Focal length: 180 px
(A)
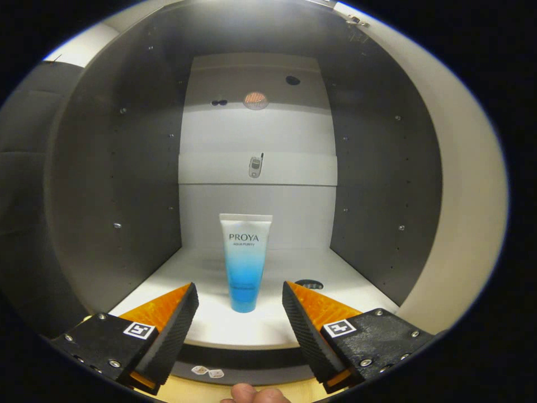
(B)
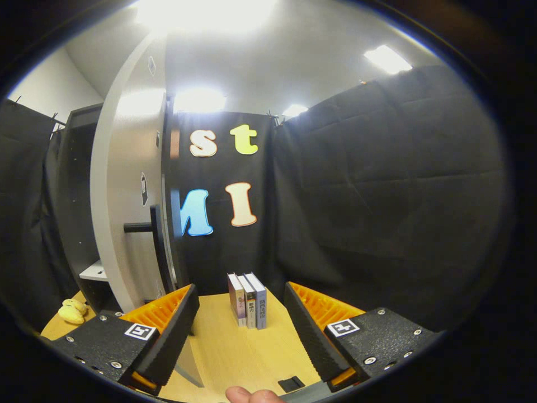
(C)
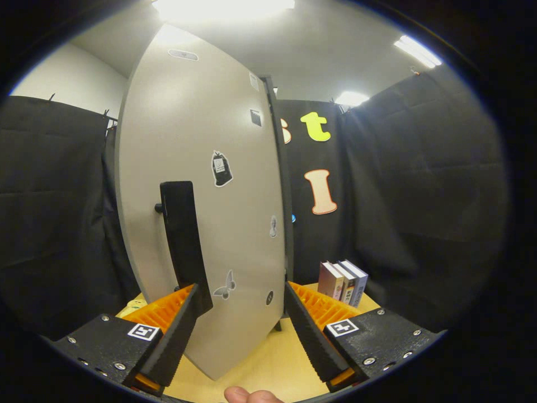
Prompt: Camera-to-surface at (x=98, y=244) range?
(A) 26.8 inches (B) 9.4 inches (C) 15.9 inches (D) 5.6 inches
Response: (A)

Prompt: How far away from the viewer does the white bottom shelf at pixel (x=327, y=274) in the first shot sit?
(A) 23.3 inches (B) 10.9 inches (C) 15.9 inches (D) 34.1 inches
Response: (B)

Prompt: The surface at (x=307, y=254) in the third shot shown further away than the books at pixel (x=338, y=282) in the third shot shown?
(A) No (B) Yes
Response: (B)

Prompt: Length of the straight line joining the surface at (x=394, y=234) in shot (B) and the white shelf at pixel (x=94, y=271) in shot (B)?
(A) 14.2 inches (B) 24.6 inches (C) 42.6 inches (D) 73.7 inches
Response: (C)

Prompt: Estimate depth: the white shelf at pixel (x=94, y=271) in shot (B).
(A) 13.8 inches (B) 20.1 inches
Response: (A)

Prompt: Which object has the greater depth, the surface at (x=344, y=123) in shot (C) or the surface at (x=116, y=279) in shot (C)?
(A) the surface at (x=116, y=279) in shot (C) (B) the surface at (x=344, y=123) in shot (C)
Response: (B)

